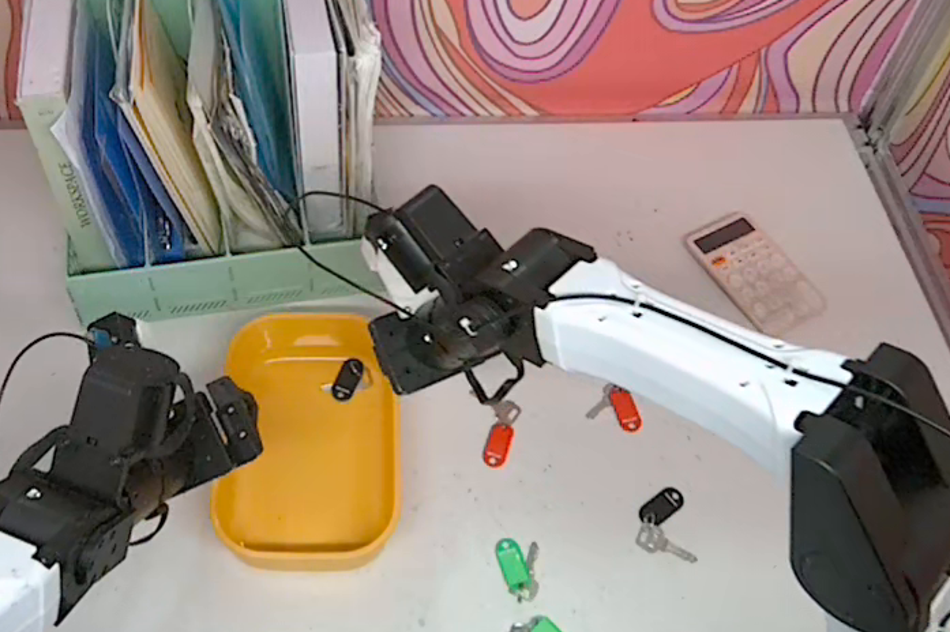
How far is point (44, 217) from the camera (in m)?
0.985
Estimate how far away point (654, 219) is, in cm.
113.8
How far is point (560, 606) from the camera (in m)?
0.866
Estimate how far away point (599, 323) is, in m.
0.596
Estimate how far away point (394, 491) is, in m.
0.865
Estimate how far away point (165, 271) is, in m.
0.993
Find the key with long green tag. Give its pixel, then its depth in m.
(518, 567), 0.887 m
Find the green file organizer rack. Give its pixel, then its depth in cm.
(201, 120), 92.6 cm
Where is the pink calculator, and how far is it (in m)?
(742, 251), 1.088 m
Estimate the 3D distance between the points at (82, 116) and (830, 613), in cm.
70.2
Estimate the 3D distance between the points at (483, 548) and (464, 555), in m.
0.018
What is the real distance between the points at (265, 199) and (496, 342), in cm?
41.3
